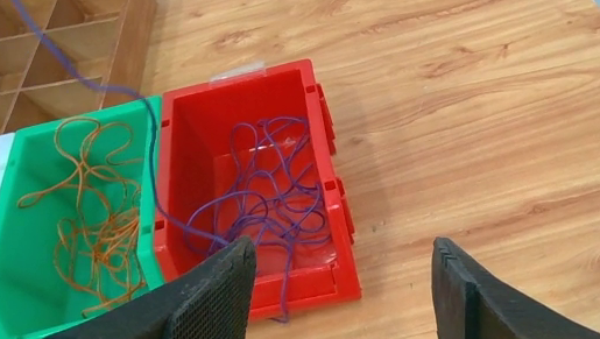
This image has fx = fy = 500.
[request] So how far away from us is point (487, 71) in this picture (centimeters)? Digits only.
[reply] 44.2
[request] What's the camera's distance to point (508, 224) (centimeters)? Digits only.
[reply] 35.4
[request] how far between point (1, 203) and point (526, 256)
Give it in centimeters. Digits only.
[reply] 37.5
